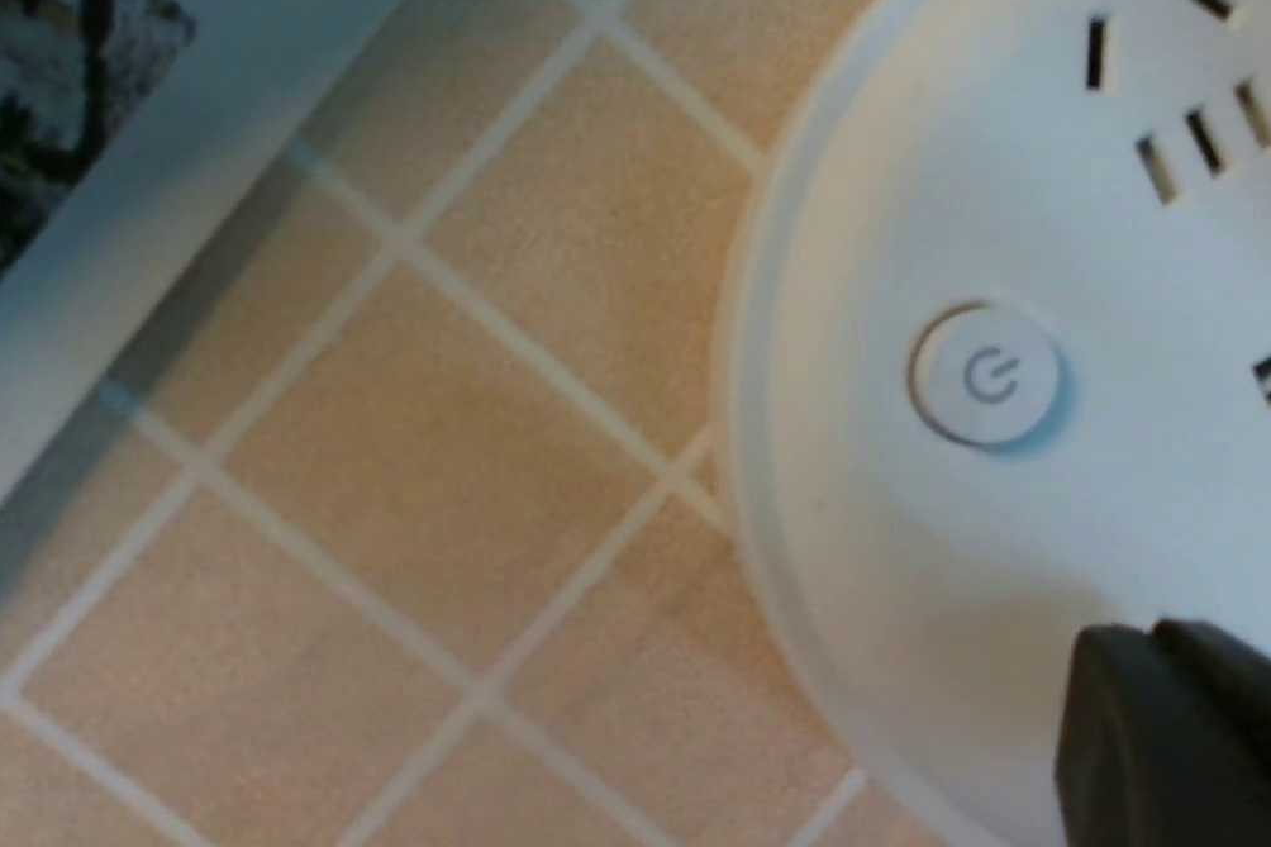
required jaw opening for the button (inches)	0.6
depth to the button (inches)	4.7
